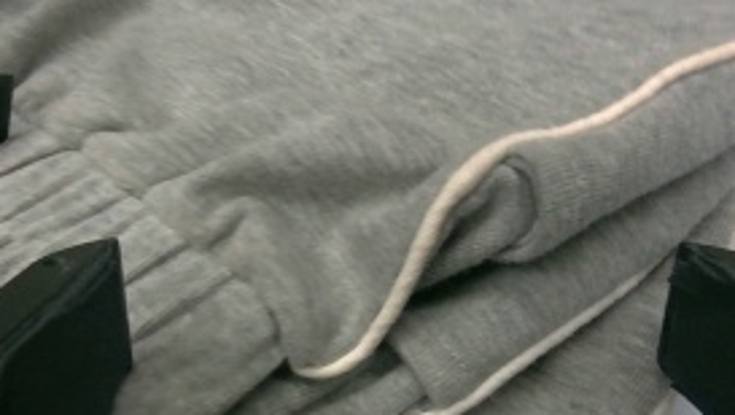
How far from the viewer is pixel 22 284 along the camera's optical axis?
7.0cm

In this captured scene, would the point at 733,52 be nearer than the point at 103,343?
No

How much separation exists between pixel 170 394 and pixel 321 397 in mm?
30

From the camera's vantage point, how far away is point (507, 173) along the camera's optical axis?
3.60 inches

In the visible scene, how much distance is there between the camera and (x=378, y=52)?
0.462 ft

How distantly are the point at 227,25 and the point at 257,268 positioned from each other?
0.09m

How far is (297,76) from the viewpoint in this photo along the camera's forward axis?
0.467 ft

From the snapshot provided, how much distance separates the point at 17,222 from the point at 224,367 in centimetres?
4.8

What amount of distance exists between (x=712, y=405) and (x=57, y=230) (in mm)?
106

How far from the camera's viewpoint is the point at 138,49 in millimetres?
157

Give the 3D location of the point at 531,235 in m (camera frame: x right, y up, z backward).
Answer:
(0.025, -0.004, -0.092)

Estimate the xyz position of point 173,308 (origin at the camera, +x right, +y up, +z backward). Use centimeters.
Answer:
(-3.3, -1.7, -9.7)

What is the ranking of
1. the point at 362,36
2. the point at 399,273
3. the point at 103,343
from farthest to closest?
the point at 362,36 > the point at 399,273 > the point at 103,343

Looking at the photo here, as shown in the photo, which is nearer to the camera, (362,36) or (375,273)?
(375,273)

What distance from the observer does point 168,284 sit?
0.326 ft

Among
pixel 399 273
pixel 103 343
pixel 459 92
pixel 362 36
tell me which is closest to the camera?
pixel 103 343

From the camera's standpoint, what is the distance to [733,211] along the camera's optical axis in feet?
0.32

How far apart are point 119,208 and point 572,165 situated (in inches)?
2.95

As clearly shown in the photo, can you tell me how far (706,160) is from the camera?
10.1 cm

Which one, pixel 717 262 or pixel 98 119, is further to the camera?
pixel 98 119

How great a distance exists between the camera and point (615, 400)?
99mm

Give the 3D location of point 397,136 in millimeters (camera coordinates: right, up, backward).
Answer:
(5, 13, -110)

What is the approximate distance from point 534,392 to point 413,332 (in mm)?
25
